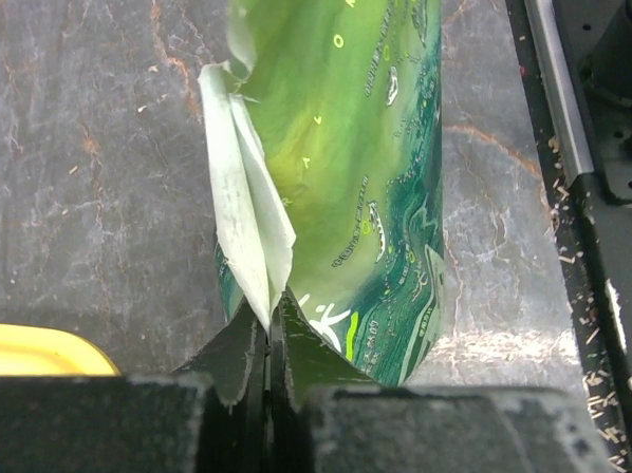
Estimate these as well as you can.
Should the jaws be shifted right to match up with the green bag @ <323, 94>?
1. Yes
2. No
1.
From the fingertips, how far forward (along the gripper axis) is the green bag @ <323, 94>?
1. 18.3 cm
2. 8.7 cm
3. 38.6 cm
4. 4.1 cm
4.
